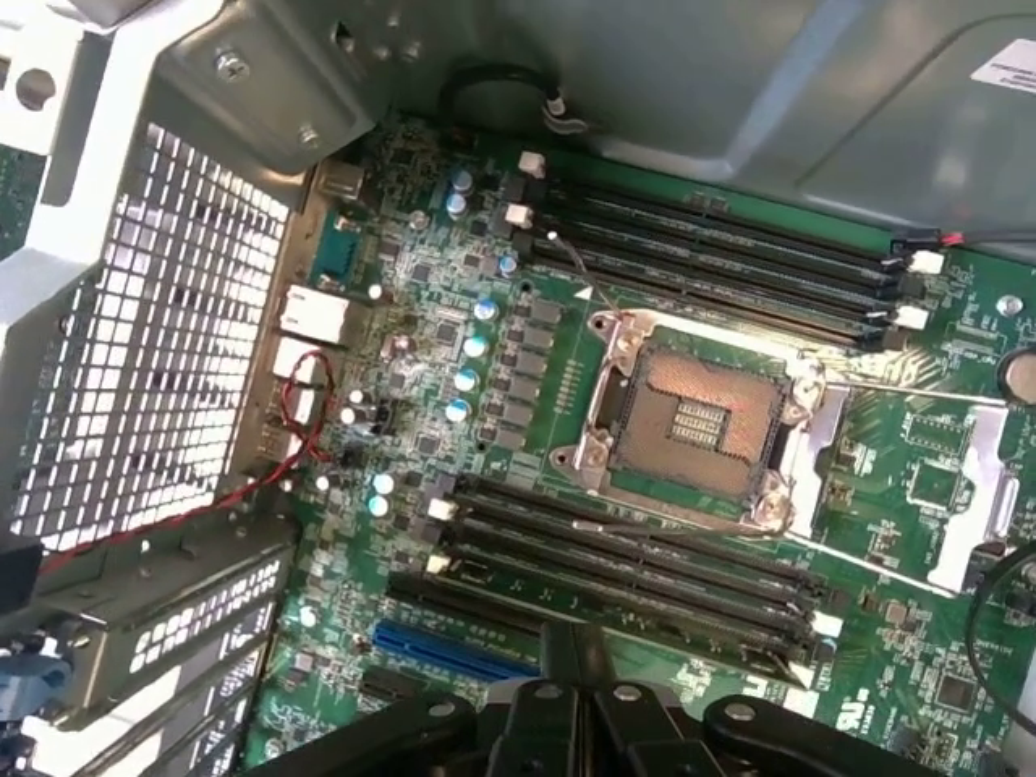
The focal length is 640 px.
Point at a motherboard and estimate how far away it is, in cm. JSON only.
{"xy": [706, 421], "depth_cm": 25.0}
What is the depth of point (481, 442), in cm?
25.9
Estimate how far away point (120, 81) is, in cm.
12.8
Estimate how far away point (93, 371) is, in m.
0.156
